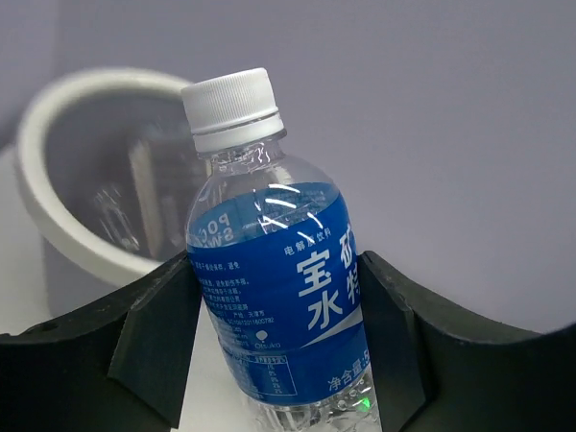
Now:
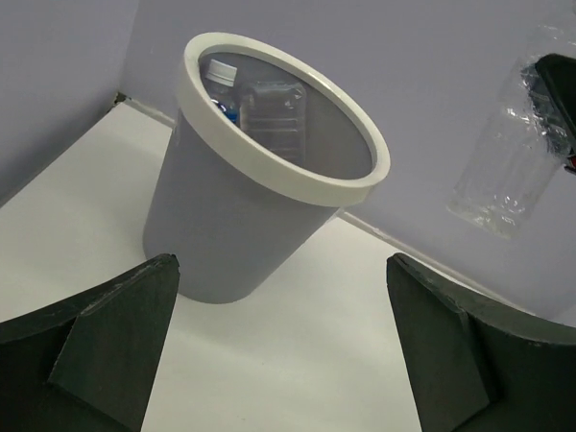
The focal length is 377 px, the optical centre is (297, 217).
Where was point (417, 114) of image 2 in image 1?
[360, 126]
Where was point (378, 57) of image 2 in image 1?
[313, 61]
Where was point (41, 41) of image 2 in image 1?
out of view
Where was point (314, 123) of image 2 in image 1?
hidden
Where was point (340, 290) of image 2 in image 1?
hidden
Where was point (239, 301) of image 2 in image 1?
hidden
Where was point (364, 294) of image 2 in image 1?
hidden
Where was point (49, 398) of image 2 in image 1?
on the gripper
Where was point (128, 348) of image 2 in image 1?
on the gripper
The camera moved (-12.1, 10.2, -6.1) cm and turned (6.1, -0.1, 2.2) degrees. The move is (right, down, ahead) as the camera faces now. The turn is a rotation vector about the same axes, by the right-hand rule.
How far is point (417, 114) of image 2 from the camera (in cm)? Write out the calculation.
In image 1: (360, 126)
Lens distortion: small
Corrected for the turn = (360, 126) rotated by (-6.1, 0.1, -2.2) degrees = (357, 165)
Parallax in x = 357 - 417 = -60 px
Pixels from centre = 357 - 297 = 60 px
Depth = (focal length * move right - pixels from centre * move ahead) / parallax = (377 * (-12.1) - 60 * (-6.1)) / (-60) = (-4561.7 - (-366)) / (-60) = -4195.7 / (-60) = 69.9 cm
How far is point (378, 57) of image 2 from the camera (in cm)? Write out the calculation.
In image 1: (313, 61)
Lens distortion: small
Corrected for the turn = (313, 61) rotated by (-6.1, 0.1, -2.2) degrees = (308, 106)
Parallax in x = 308 - 378 = -70 px
Pixels from centre = 308 - 297 = 11 px
Depth = (focal length * move right - pixels from centre * move ahead) / parallax = (377 * (-12.1) - 11 * (-6.1)) / (-70) = (-4561.7 - (-67.1)) / (-70) = -4494.6 / (-70) = 64.2 cm
